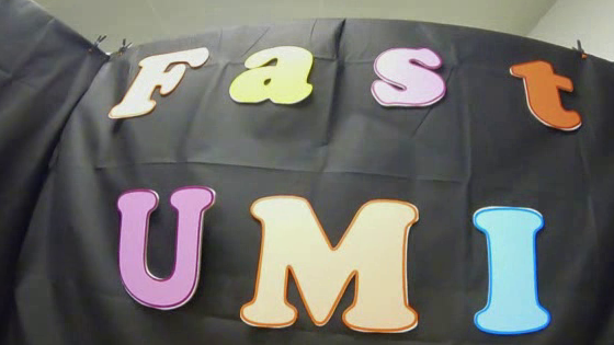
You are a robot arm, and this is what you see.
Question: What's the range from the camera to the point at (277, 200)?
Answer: Its depth is about 30.5 in.

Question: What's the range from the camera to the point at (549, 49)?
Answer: Its depth is about 35.6 in.

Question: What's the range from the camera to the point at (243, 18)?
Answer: Its depth is about 96.0 in.

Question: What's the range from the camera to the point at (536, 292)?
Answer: Its depth is about 23.1 in.

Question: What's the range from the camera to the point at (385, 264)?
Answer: Its depth is about 26.7 in.

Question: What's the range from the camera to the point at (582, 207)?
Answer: Its depth is about 25.6 in.

